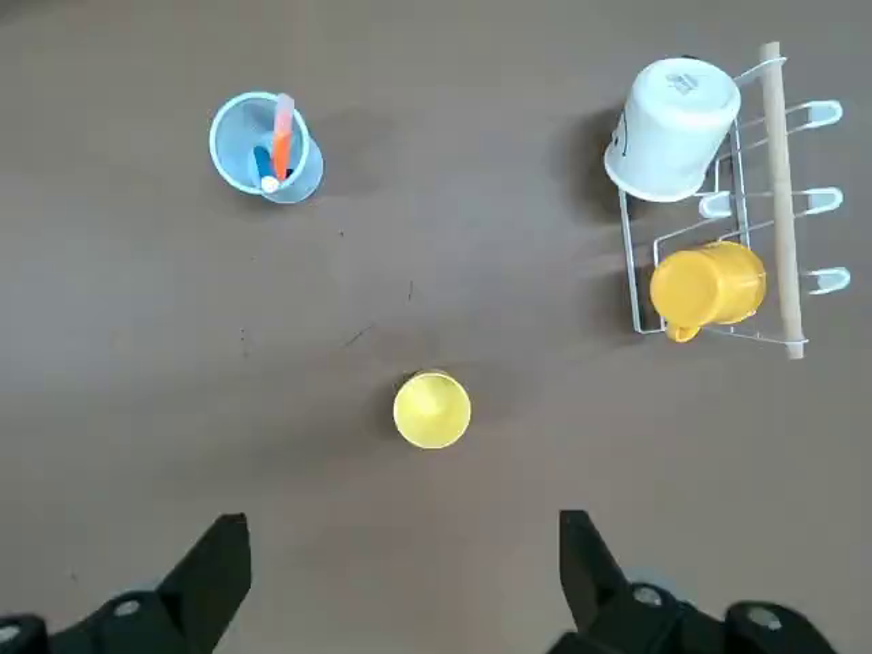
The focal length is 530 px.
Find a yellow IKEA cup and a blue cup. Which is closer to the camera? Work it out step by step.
Yellow IKEA cup: at (710, 285), depth ≈ 42.8 cm
Blue cup: at (243, 121), depth ≈ 49.6 cm
Depths: 42.8 < 49.6
Closer to the camera: yellow IKEA cup
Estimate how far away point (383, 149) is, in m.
0.567
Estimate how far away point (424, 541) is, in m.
0.618
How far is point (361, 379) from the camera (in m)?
0.596
